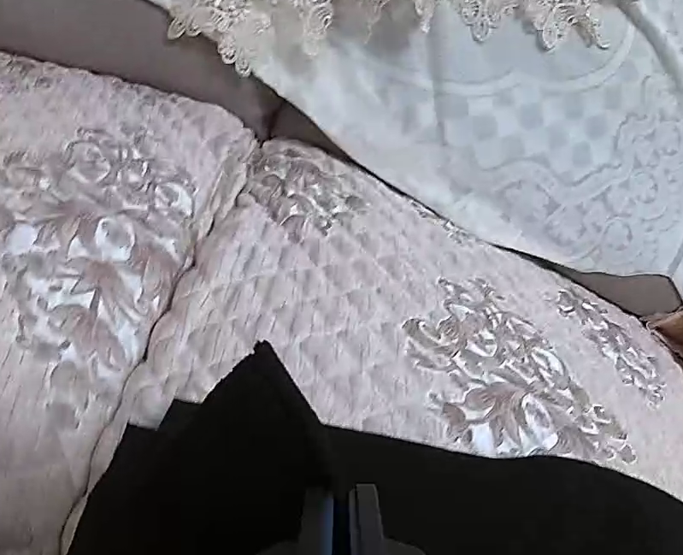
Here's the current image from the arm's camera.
Depth reading at the surface at (249, 67)?
Answer:
About 484 millimetres
Is the surface at (499, 220) nearer than 1000 millimetres to the camera or not? Yes or no?
Answer:
Yes
600 millimetres: is the surface at (164, 49) farther than that from the camera? Yes or no?
Answer:
No
What's the depth to the surface at (635, 126)?
Answer:
About 501 millimetres
Of the surface at (309, 390) and the surface at (372, 218), which sits deeper in the scene?
Answer:
The surface at (372, 218)
How far off is the surface at (69, 298) from whoever took this picture?
Answer:
About 254 millimetres
Length of the straight line joining the surface at (499, 220) and the surface at (249, 67)?
Answer:
About 295 millimetres
